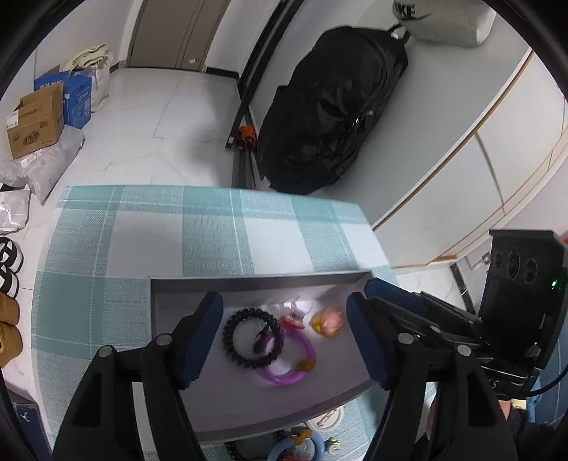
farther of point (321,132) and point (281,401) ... point (321,132)
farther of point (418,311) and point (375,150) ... point (375,150)
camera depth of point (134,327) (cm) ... 13.4
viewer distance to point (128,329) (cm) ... 13.1
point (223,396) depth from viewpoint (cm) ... 13.2
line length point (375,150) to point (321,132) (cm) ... 13.4
